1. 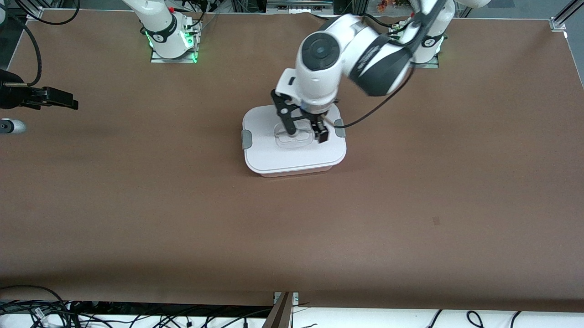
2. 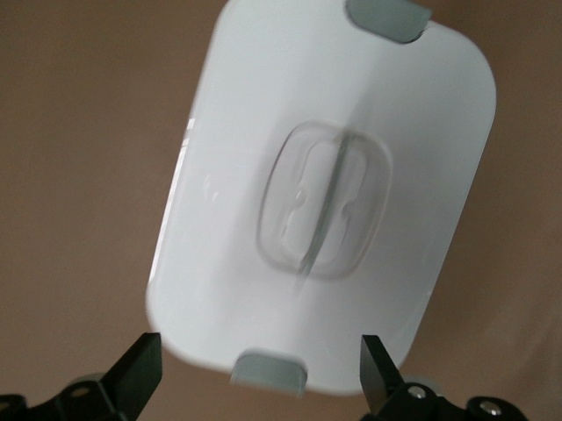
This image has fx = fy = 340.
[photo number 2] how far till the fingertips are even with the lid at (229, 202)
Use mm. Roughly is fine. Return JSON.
{"answer_mm": 112}

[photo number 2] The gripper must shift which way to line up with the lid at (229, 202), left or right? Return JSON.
{"answer": "left"}

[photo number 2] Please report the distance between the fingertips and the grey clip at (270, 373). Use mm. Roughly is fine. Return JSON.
{"answer_mm": 150}

